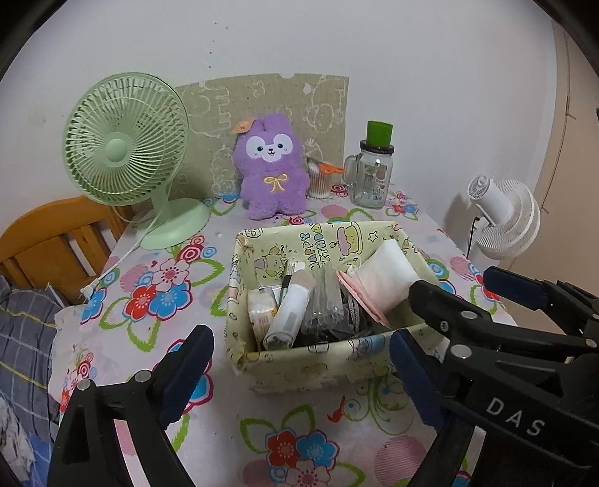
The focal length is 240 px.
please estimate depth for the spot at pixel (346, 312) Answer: 20.8 centimetres
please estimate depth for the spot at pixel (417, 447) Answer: 14.4 centimetres
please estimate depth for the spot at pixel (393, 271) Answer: 23.1 centimetres
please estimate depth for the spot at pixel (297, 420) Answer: 18.0 centimetres
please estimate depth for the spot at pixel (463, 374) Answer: 4.9 centimetres
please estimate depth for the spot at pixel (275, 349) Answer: 15.2 centimetres
